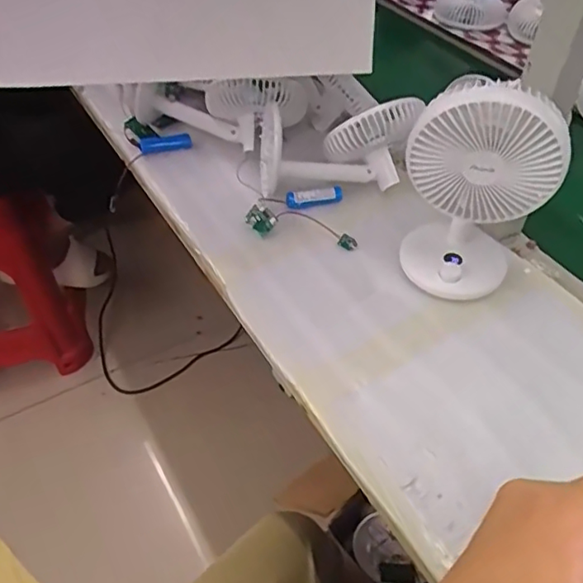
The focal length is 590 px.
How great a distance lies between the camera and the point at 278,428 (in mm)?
1585

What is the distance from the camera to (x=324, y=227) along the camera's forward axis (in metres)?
0.685

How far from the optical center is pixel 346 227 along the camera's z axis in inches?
26.97

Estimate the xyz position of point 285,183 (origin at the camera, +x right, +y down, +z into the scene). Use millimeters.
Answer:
(-7, -126, 688)

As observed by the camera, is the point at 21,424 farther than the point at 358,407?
Yes

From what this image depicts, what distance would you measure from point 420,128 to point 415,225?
0.604ft

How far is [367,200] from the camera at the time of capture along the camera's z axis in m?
0.706

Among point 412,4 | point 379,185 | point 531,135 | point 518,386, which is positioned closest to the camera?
point 531,135

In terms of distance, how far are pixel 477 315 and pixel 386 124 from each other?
0.249 meters

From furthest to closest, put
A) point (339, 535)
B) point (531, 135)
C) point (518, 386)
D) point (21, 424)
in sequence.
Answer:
point (21, 424) → point (339, 535) → point (518, 386) → point (531, 135)

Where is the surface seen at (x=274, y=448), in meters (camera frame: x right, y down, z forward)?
(-0.046, 0.423, 1.577)

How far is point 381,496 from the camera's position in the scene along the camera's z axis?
1.552 ft

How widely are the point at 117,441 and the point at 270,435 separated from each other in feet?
1.321

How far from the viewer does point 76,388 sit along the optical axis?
58.91 inches

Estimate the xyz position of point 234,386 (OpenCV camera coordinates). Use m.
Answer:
(-0.152, 0.251, 1.555)

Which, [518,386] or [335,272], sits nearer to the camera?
[518,386]

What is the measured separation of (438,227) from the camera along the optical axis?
64.2 cm

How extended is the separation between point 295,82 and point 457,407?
0.436 m

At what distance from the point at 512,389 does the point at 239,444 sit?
116.6cm

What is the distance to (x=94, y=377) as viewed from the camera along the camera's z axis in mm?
1517

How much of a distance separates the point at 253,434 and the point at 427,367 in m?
1.123

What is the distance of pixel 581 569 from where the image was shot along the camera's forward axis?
21.9 cm
